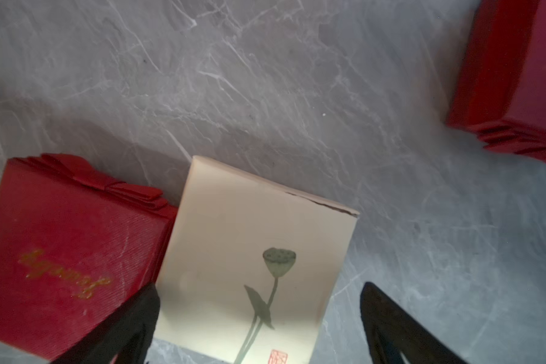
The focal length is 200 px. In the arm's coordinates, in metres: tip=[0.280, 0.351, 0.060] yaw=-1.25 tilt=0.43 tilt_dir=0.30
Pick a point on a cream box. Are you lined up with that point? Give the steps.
Cream box: pixel (241, 226)
Going straight down, the gripper lands at: (259, 285)
Gap right in the image ≈ -0.010 m
Gap up in the image ≈ 0.028 m
Image right, in the arm's axes = (cos(yaw), sin(yaw)) = (cos(-1.25), sin(-1.25)) = (0.315, -0.949)
Image up, in the arm's axes = (-sin(yaw), cos(yaw)) = (0.949, 0.315)
Move = gap right * image right + gap up * image up = -0.010 * (0.315, -0.949) + 0.028 * (0.949, 0.315) = (0.023, 0.018) m
New position = tip + move = (0.280, 0.351) + (0.023, 0.018) = (0.303, 0.369) m
Distance to move = sqrt(0.023^2 + 0.018^2) = 0.029 m
Lined up (within 0.02 m)? 0.029 >= 0.02, so no
